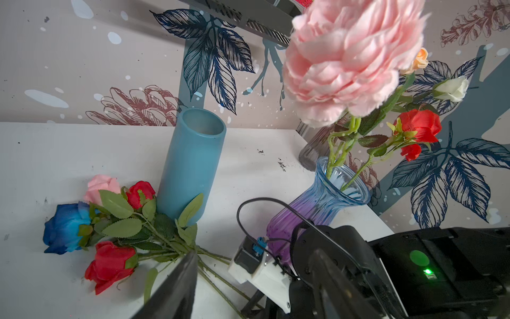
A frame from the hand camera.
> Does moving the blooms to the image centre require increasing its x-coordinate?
yes
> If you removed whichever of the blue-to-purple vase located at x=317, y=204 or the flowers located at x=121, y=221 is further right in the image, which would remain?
the flowers
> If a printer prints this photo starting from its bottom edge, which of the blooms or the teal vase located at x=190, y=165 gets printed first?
the blooms
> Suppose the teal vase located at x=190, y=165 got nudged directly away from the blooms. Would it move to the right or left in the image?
right
